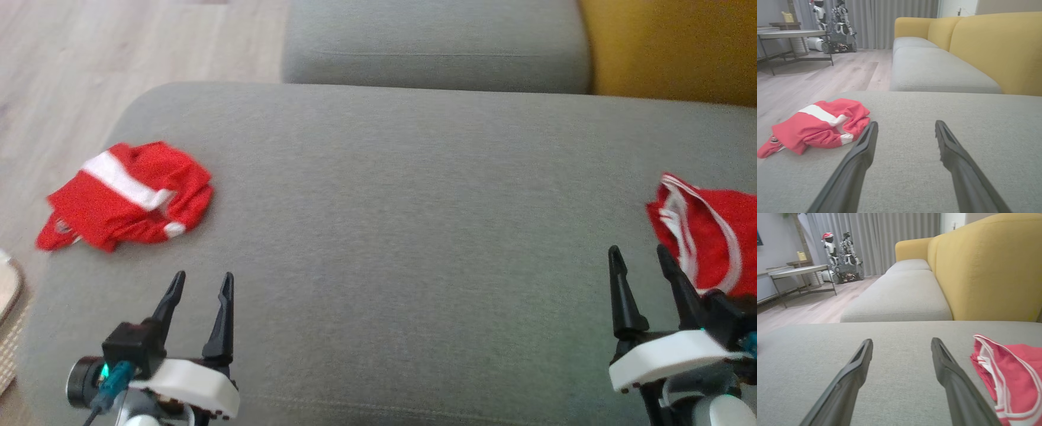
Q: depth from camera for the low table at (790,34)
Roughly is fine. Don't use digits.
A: One hundred sixty-four centimetres
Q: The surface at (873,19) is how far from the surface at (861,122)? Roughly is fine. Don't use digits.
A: Three hundred seventy-four centimetres
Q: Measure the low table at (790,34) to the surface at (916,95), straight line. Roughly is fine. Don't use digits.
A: One hundred eighty-eight centimetres
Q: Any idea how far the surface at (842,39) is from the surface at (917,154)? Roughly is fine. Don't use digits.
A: Three hundred forty-three centimetres
